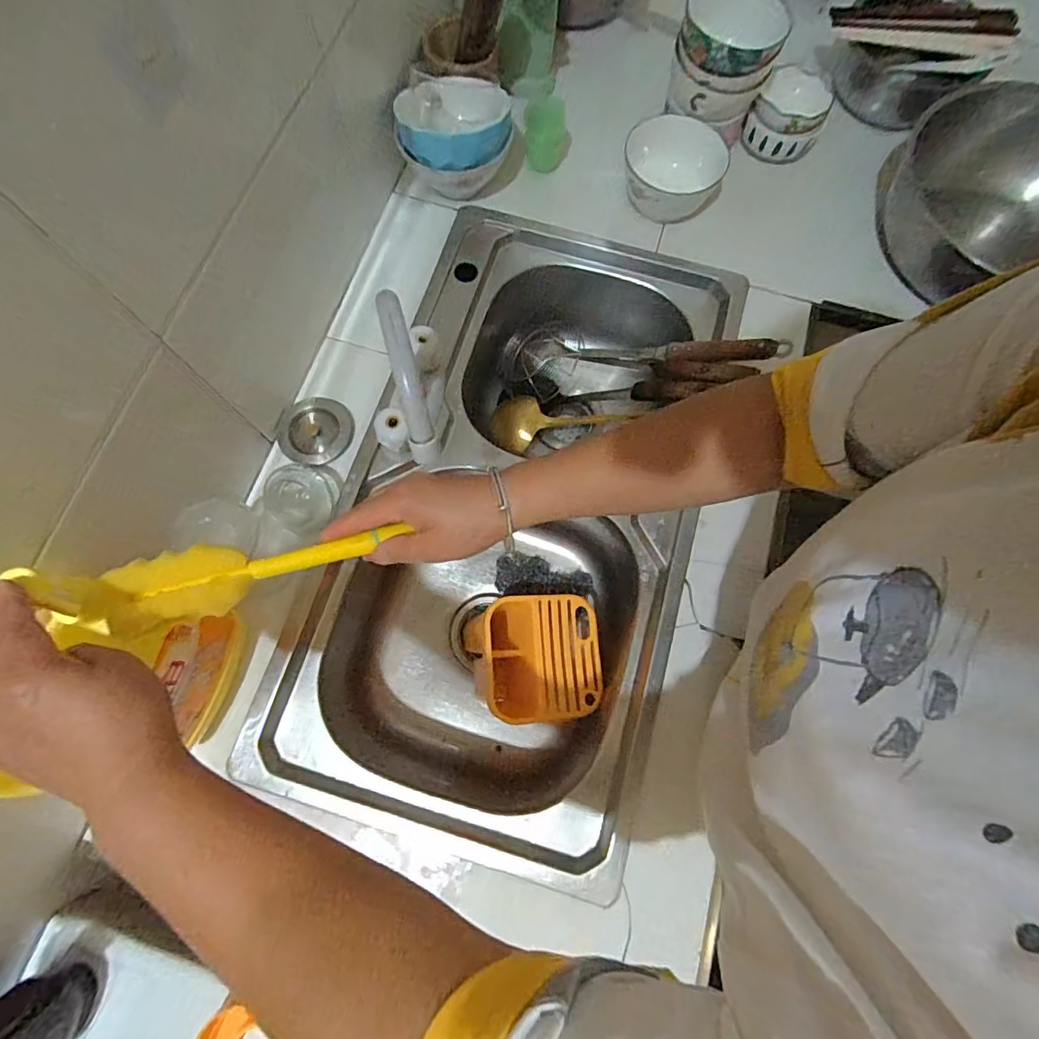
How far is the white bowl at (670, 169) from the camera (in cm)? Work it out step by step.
Endpoints: (674, 114), (674, 223)
Physical size: about 14.3 cm
Size in the image = 223 - 114 = 109 px
Focal length: about 520 px
Depth = focal length * physical size / size in the image = 520 * 14.3 / 109 = 68.2 cm
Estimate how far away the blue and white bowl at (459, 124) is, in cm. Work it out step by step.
Endpoints: (393, 122), (512, 122)
Physical size: about 14.8 cm
Size in the image = 512 - 393 = 119 px
Depth = focal length * physical size / size in the image = 520 * 14.8 / 119 = 64.7 cm
